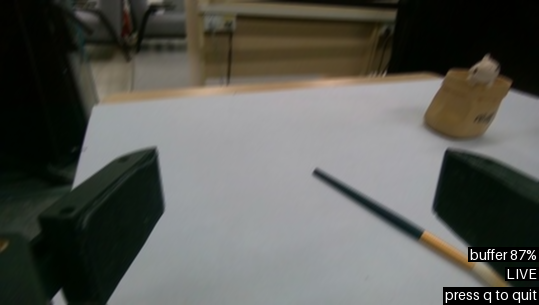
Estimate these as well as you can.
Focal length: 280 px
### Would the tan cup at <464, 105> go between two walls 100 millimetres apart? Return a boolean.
True

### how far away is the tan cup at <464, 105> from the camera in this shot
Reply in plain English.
Its depth is about 348 millimetres.

